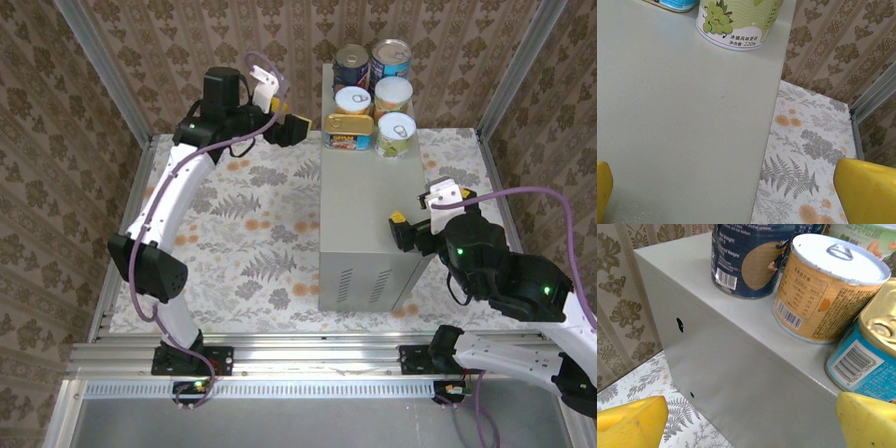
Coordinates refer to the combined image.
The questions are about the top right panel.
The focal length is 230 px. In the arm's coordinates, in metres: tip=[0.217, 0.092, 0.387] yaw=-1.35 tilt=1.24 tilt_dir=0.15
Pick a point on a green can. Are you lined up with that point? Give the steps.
Green can: at (742, 0)
Spot straight below the gripper: (712, 194)
Error right in the picture ≈ 0.013 m
Error up in the picture ≈ 0.127 m
Picture right, in the arm's axes = (cos(yaw), sin(yaw)) = (cos(-1.35), sin(-1.35)) = (0.219, -0.976)
Picture up, in the arm's axes = (-sin(yaw), cos(yaw)) = (0.976, 0.219)
Move = error right × picture right + error up × picture up = 0.013 × (0.219, -0.976) + 0.127 × (0.976, 0.219) = (0.127, 0.015) m
New position = tip + move = (0.217, 0.092) + (0.127, 0.015) = (0.344, 0.107) m
Distance to move = √(0.127² + 0.015²) = 0.128 m
Lined up (within 0.02 m)? 0.128 ≥ 0.02, so no
